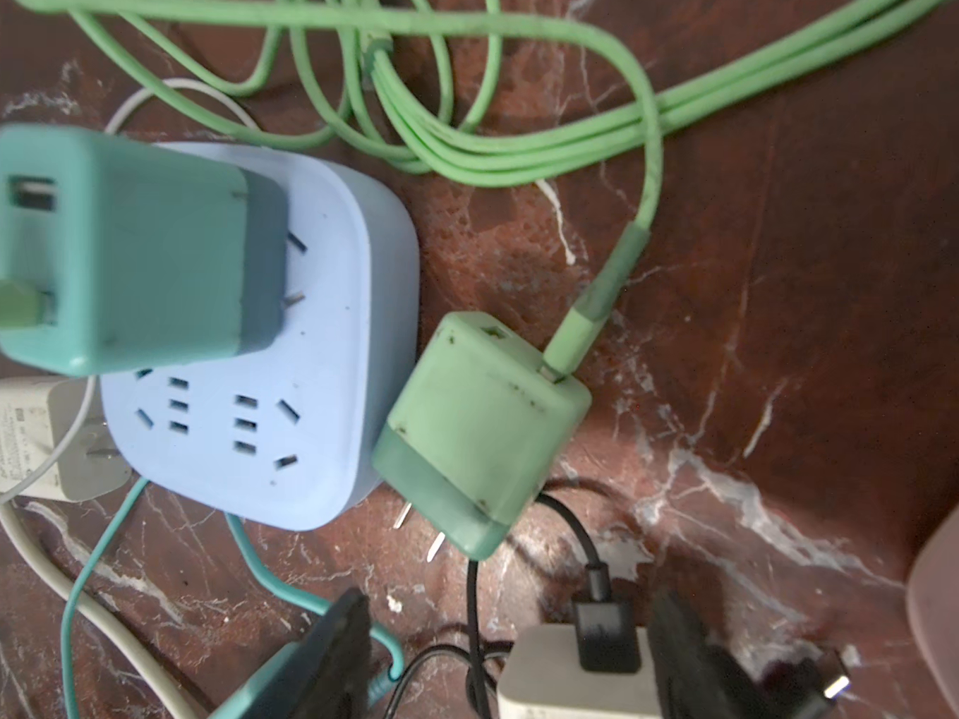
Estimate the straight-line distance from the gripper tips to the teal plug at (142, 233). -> 9.5 cm
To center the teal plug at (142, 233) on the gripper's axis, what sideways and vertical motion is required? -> left 6.5 cm, up 6.4 cm
